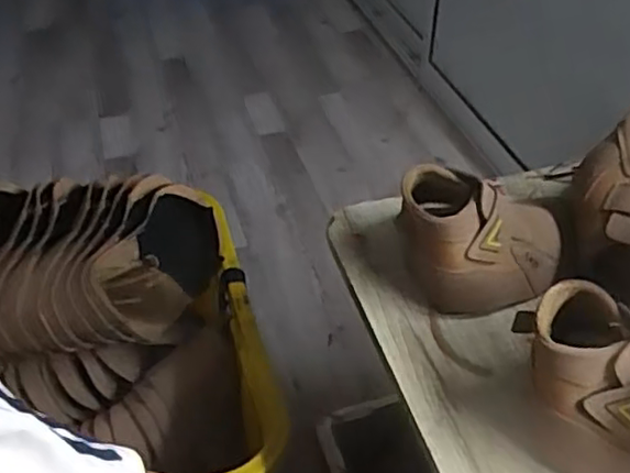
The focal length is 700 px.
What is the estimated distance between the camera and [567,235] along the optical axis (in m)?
0.717

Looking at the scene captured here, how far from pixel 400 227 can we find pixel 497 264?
107 millimetres

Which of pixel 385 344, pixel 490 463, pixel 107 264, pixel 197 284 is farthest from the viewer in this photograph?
pixel 197 284

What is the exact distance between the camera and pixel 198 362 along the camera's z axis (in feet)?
3.161

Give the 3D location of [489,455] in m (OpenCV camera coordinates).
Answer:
(0.143, 0.180, 0.565)

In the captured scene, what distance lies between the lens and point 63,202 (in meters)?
0.942

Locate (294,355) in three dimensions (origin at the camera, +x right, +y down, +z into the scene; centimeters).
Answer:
(-4.3, 25.0, 146.5)

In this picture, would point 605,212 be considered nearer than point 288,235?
Yes

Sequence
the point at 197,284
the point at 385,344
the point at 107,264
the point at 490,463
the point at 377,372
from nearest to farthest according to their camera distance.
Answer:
the point at 490,463
the point at 385,344
the point at 107,264
the point at 197,284
the point at 377,372

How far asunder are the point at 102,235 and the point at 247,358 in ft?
0.777

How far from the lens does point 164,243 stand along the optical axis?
39.78 inches

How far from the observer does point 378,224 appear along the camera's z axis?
0.770 m

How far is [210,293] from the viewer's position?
3.384 feet

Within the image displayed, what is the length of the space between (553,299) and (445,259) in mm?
109

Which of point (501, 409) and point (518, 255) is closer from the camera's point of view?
point (501, 409)

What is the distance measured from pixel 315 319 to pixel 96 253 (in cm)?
75.2

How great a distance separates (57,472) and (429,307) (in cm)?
47.9

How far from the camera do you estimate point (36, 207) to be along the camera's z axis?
93.4 cm

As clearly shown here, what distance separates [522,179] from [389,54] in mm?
1825

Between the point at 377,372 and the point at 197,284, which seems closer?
the point at 197,284

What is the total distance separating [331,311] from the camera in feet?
4.961

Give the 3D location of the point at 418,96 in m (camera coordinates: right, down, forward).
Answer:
(0.361, -0.489, 2.416)

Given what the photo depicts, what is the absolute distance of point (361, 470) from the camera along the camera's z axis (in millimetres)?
944
